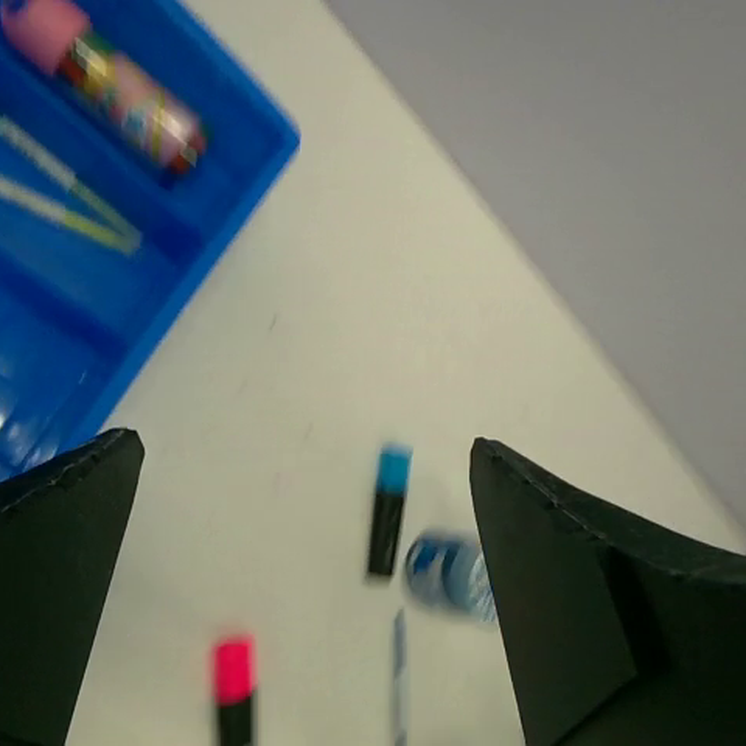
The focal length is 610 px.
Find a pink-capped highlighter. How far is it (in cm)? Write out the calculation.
Location: (235, 651)
Endpoints: (215, 691), (253, 690)
Apparent size = sqrt((253 - 215)^2 + (691 - 690)^2) = 38 px
Physical size ≈ 2.5 cm
Depth = focal length * physical size / apparent size = 610 * 2.5 / 38 = 40.1 cm
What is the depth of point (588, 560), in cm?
8.1
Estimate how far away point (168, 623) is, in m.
0.386
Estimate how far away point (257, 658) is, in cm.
41.9
